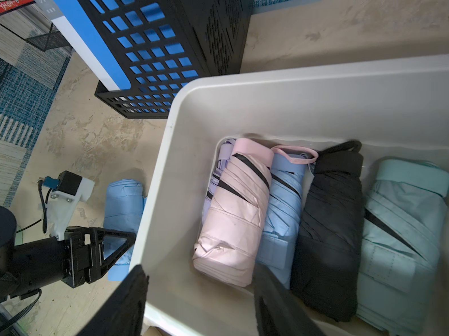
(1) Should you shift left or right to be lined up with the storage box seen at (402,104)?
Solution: right
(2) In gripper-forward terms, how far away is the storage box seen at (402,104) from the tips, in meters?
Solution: 0.109 m
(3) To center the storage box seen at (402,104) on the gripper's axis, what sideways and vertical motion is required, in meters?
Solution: right 0.173 m, then up 0.061 m
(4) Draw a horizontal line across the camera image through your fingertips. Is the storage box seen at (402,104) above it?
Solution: yes
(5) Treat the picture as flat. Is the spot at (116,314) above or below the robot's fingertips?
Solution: below
